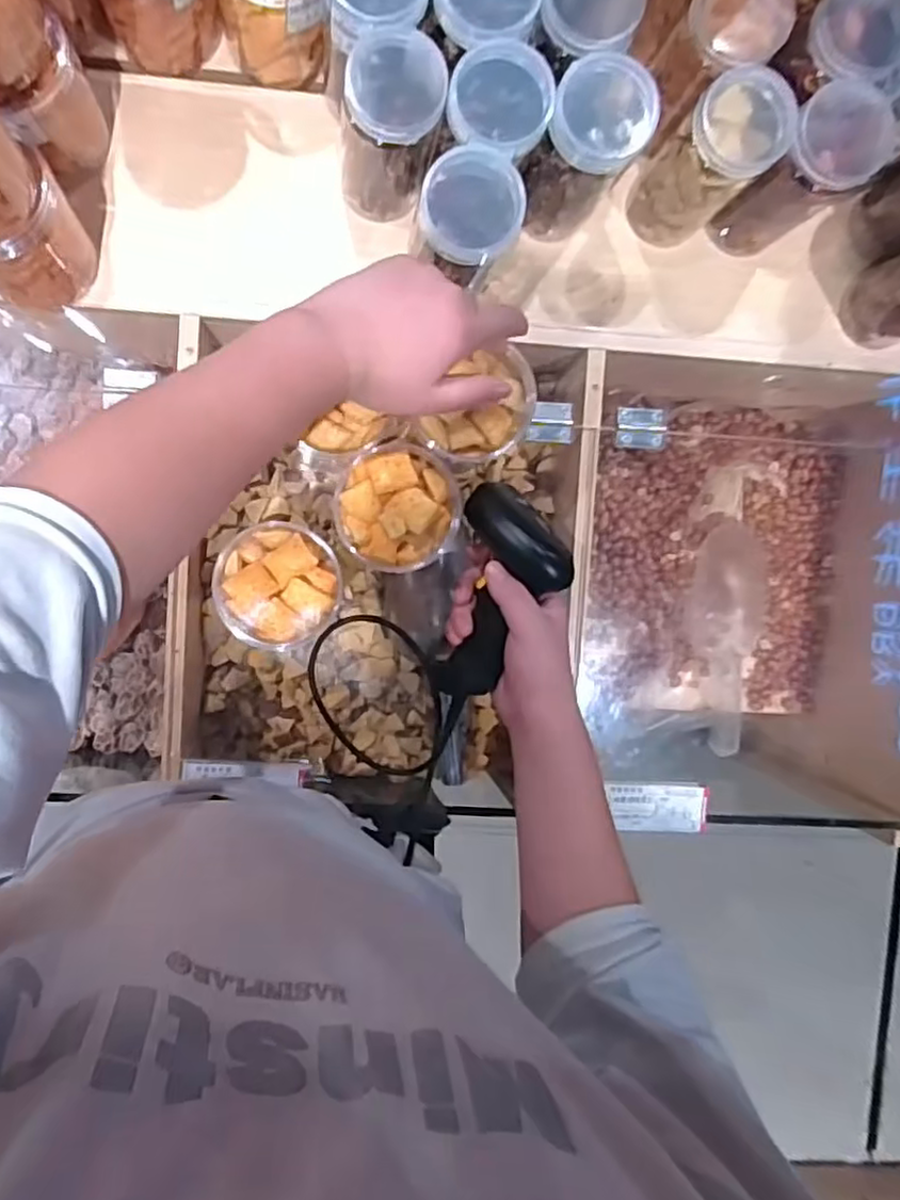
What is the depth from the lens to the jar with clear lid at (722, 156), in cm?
52.7
